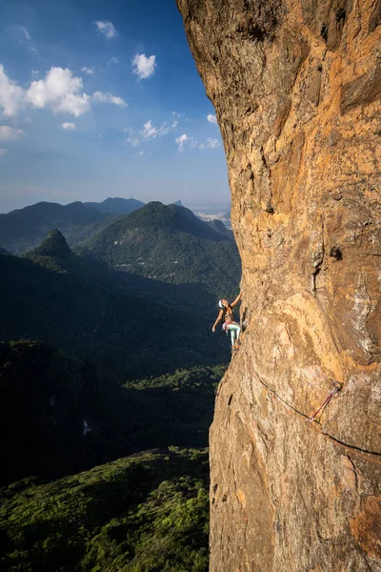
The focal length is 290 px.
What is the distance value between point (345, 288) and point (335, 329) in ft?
2.94

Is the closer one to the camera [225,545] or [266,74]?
[266,74]

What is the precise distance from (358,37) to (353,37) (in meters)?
0.11

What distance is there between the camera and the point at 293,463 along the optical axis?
21.7 feet

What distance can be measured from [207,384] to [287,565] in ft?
188

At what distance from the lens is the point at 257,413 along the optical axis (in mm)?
8328

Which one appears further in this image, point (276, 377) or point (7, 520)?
point (7, 520)

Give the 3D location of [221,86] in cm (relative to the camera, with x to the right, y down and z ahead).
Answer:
(89, -575, 838)

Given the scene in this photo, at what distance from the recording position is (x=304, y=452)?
6387 millimetres

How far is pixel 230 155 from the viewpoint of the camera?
30.4ft

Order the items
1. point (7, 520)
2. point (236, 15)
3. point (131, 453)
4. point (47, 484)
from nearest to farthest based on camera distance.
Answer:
point (236, 15) → point (7, 520) → point (47, 484) → point (131, 453)

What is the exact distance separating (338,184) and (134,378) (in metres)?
63.6

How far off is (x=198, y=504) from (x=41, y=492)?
15357mm

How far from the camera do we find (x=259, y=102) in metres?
7.38

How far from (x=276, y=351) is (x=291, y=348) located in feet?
1.65

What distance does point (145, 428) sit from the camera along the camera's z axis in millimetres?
46781

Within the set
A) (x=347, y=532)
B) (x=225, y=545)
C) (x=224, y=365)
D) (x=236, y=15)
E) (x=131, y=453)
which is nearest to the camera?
(x=347, y=532)

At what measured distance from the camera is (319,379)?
634 cm

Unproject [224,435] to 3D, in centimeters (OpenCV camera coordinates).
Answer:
(122, 536, 1044)

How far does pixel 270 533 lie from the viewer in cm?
715

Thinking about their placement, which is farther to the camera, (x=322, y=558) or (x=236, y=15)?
(x=236, y=15)

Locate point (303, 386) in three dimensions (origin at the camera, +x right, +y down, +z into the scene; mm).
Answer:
(2584, 2300, 6648)

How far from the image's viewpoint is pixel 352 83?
17.7ft
